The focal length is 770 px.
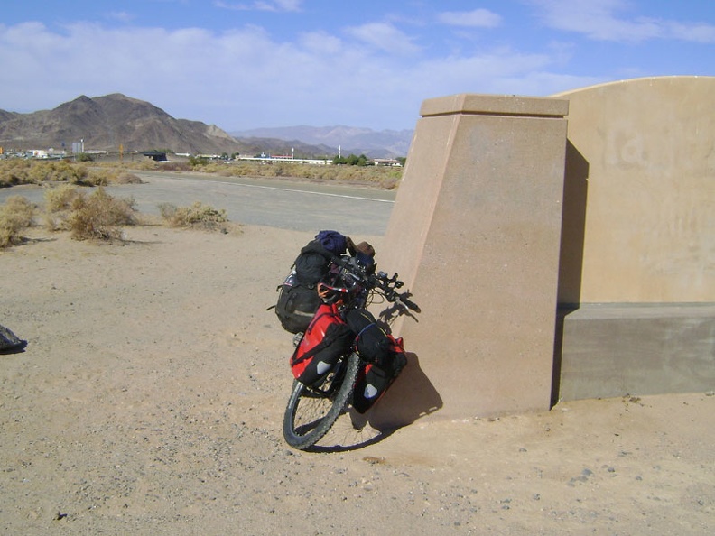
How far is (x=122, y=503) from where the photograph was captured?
13.3ft

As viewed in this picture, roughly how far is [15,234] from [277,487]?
1028 cm

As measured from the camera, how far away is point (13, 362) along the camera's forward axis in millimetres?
6363

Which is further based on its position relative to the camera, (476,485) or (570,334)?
(570,334)

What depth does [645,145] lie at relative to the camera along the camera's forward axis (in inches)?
237

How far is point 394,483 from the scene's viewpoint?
4.51 m

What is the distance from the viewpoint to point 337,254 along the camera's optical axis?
5.34 meters

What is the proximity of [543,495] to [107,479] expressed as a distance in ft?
8.19

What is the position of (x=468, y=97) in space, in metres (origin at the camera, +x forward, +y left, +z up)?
(5.30, -0.77, 1.18)

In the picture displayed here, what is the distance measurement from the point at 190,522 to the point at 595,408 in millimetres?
3273

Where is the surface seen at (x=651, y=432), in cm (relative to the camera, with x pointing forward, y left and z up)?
(546, -210, -118)

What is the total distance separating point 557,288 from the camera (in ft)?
18.2

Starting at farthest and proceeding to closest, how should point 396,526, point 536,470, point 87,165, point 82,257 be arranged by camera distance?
point 87,165 > point 82,257 > point 536,470 > point 396,526

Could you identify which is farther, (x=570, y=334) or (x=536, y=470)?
(x=570, y=334)

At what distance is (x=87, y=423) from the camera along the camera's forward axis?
16.9ft

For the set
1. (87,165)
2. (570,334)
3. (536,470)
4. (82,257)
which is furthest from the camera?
(87,165)

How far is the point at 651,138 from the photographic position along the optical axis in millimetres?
6023

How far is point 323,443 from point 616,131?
3.25 metres

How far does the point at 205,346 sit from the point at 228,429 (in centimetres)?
211

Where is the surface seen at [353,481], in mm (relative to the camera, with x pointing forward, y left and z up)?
(4520, 24, -1259)

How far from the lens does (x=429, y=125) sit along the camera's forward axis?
5824mm

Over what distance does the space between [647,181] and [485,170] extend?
5.11 ft

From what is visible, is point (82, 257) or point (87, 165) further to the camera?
point (87, 165)
